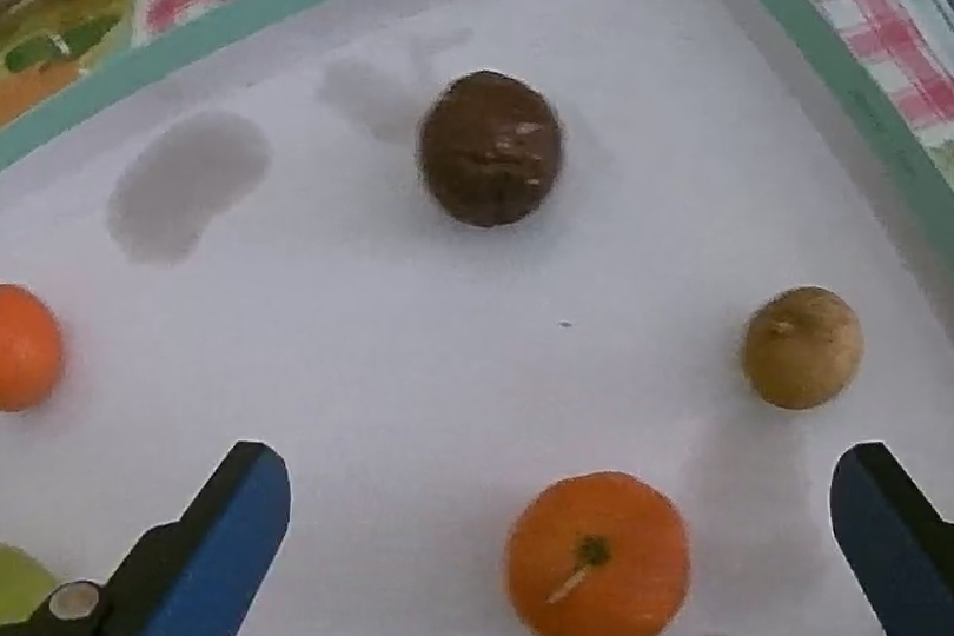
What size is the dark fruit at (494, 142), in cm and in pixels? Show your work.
Physical size ≈ 3.5 cm
Endpoints: (448, 212), (531, 88)
Apparent size = √((531 - 448)² + (212 - 88)²) = 149 px
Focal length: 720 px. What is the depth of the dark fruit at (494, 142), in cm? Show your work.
Distance from the camera = focal length × physical size / apparent size = 720 × 3.5 / 149 = 16.9 cm
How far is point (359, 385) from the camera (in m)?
0.17
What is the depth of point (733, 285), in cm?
17.0
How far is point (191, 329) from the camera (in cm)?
17.6
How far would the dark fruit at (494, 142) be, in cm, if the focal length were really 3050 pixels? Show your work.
Distance from the camera = focal length × physical size / apparent size = 3050 × 3.5 / 149 = 71.6 cm
